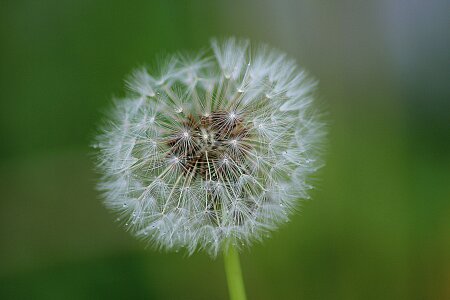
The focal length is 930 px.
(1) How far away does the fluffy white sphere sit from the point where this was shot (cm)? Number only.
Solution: 16.9
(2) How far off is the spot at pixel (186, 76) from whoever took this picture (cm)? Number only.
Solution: 18.8
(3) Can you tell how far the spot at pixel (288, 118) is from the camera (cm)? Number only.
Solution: 18.0
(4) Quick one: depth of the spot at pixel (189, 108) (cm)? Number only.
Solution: 17.5
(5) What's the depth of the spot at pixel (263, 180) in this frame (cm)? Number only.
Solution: 17.4
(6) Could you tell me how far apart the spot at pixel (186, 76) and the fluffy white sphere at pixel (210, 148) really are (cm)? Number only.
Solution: 2.4
